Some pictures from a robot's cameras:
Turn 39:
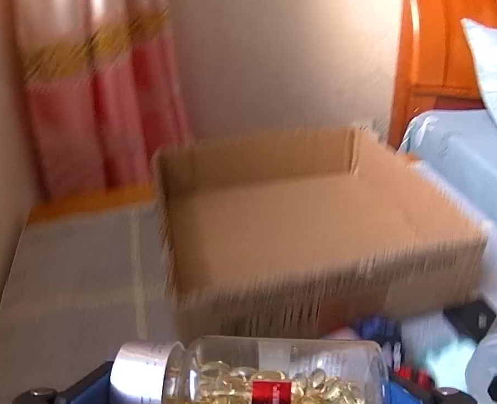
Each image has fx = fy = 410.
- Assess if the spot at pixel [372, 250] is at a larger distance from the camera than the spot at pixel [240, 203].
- No
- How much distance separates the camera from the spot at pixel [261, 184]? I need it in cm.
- Maybe 49.2 cm.
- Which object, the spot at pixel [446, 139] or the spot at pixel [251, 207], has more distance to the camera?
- The spot at pixel [446, 139], it's more distant.
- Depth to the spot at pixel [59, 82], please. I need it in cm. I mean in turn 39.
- 50.2 cm or so.
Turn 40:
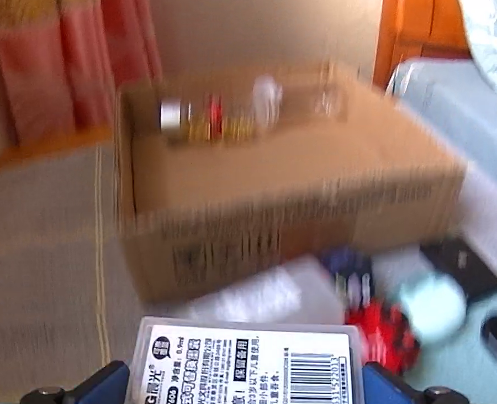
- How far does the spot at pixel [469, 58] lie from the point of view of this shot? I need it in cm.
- That's 110.1 cm.
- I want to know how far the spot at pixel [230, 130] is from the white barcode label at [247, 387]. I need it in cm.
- Around 32.5 cm, point to point.
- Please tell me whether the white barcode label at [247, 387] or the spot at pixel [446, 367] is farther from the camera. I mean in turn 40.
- I'd go with the spot at pixel [446, 367].
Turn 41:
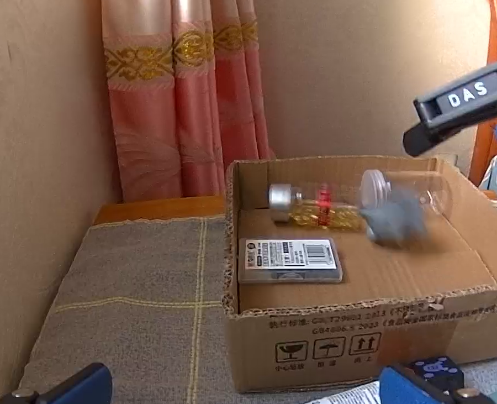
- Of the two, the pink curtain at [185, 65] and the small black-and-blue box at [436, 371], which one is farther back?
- The pink curtain is deeper.
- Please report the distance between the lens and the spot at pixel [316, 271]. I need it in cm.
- 33.9 cm, roughly.
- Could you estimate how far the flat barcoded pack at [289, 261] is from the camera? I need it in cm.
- 34.8 cm.
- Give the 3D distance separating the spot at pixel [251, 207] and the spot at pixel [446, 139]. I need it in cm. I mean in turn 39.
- About 75.3 cm, straight-line.
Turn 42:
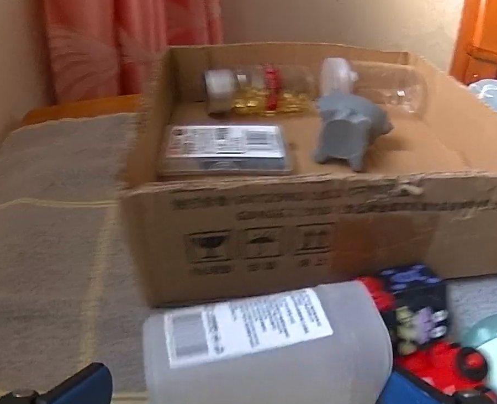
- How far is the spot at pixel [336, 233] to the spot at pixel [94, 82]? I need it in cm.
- roughly 44.2 cm
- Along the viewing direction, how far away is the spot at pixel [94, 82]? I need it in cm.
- 51.1 cm.
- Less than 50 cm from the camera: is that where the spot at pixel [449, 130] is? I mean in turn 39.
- No
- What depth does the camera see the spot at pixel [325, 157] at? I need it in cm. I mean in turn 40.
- The spot at pixel [325, 157] sits about 40.1 cm away.
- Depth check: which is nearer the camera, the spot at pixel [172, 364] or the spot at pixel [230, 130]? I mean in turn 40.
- the spot at pixel [172, 364]
